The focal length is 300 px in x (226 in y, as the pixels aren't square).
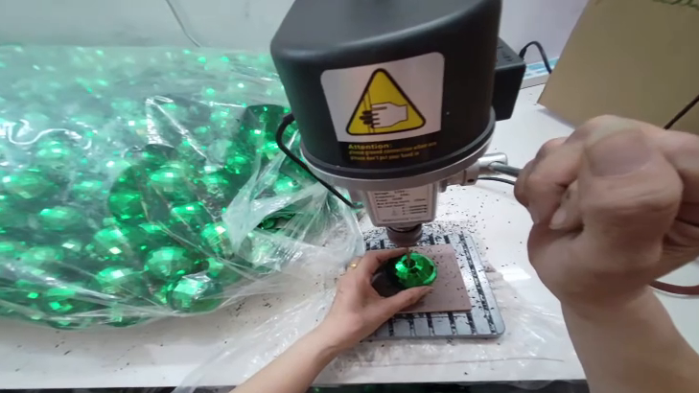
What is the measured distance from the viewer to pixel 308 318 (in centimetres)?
35.4

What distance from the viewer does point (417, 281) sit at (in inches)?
12.10

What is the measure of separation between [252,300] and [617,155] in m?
0.428

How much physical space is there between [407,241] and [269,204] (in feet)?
0.511

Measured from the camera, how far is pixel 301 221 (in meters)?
0.440

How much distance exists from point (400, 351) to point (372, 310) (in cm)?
9.0

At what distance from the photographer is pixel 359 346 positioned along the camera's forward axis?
0.314 m

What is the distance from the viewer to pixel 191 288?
294 millimetres

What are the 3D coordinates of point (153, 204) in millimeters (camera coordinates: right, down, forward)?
(-256, 14, 385)

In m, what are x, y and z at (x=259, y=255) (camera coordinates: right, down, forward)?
(-0.105, 0.091, 0.335)

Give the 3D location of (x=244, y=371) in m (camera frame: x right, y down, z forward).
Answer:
(-0.128, 0.281, 0.318)

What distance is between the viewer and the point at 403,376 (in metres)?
0.281

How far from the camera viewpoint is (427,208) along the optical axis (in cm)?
19.3

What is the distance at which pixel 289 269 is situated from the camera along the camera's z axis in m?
0.337

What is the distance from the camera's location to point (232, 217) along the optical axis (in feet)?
1.051

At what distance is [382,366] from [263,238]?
0.234 m
